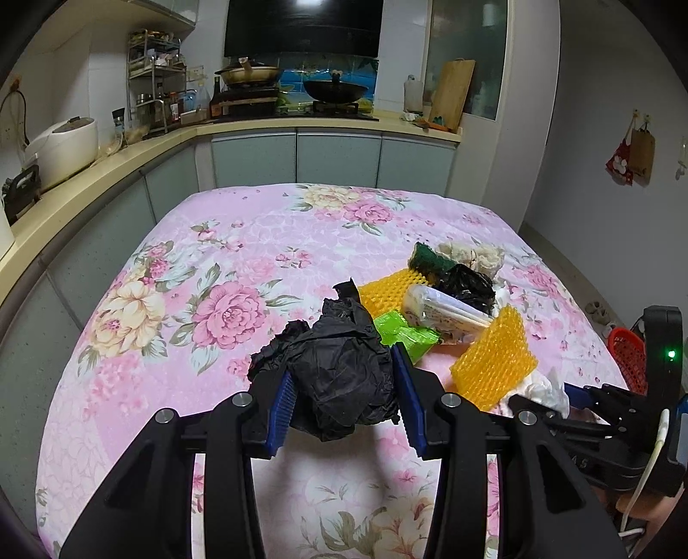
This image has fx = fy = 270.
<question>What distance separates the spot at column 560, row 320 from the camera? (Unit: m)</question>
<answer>0.250 meters</answer>
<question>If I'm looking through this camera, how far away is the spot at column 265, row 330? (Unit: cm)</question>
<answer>22.5 centimeters</answer>
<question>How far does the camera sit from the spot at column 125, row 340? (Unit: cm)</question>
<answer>19.0 centimeters</answer>
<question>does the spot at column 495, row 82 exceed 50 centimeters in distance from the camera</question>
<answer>Yep</answer>
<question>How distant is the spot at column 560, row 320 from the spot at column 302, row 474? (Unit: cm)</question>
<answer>33.0 centimeters</answer>
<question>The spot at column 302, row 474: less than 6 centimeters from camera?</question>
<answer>Nope</answer>
